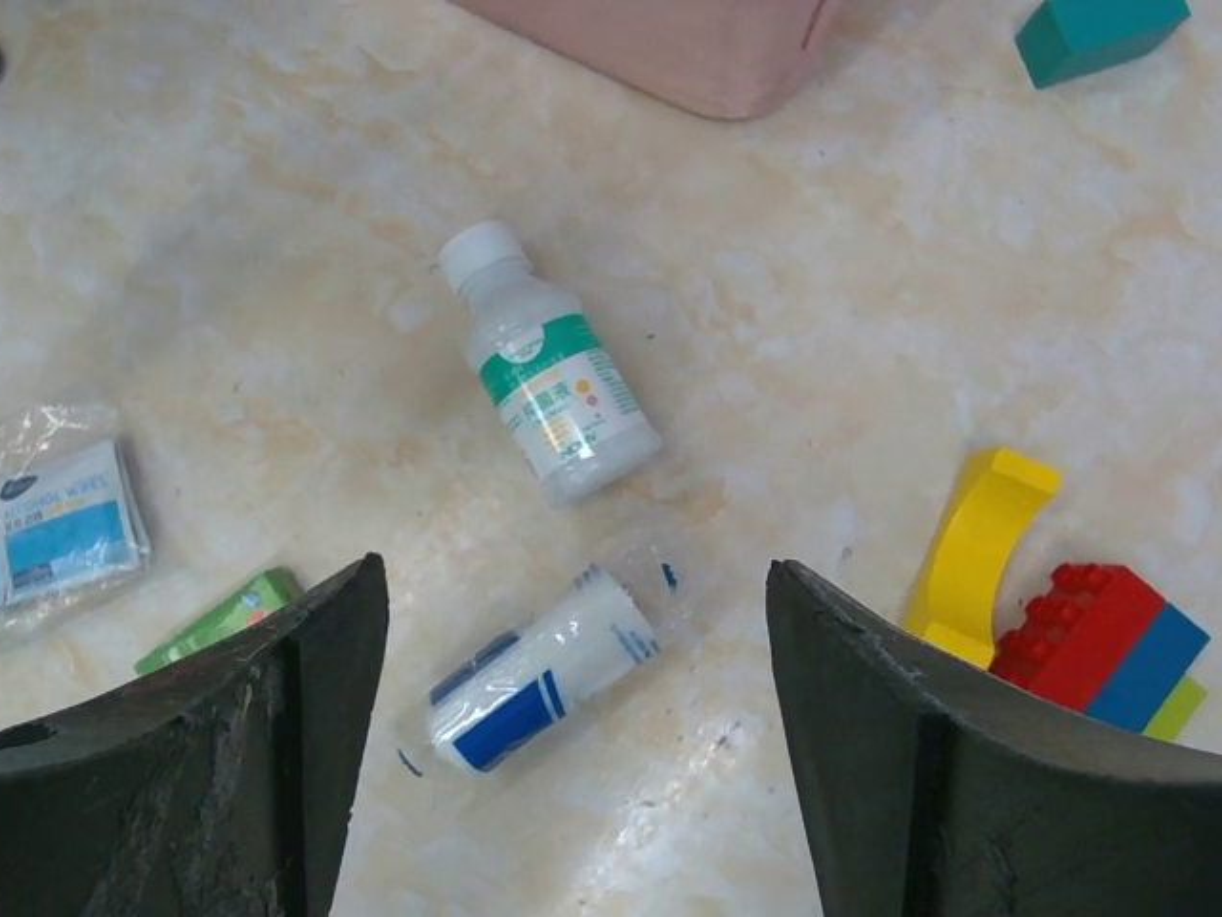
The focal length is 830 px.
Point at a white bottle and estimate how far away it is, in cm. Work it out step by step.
Pixel: (539, 358)
Edge pixels: (463, 231), (612, 480)
Span in pixels = √((612 - 463)² + (480 - 231)²) = 290 px
True span ≈ 10.1 cm
Distance from the camera = focal length × true span / span in pixels = 830 × 10.1 / 290 = 28.9 cm
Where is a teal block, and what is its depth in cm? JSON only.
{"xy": [1089, 42], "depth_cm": 30.8}
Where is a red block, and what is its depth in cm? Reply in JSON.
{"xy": [1060, 654], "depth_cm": 27.5}
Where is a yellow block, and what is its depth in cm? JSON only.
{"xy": [1005, 488], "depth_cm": 29.4}
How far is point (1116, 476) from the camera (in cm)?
31.4
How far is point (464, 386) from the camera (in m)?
0.318
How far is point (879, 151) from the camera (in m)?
0.329
